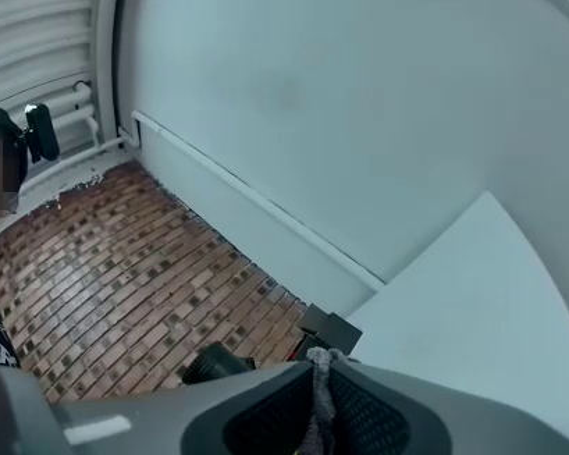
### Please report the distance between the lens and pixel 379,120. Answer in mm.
423 millimeters.

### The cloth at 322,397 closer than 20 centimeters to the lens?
Yep.

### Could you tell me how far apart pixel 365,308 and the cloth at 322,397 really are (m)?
0.616 meters.

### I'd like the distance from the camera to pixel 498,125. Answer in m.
0.264 meters.

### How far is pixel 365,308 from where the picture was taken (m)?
0.621 meters.

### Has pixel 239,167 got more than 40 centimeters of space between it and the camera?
Yep.

